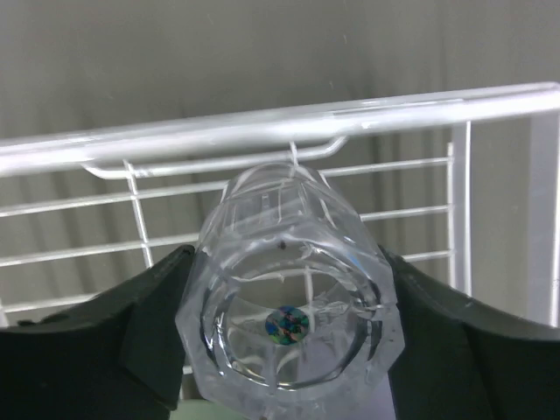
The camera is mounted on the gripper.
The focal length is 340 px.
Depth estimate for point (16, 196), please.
213 millimetres
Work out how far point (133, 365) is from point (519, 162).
252 millimetres
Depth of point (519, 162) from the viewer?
227 millimetres
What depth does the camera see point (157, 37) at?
198 millimetres
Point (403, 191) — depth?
227 millimetres
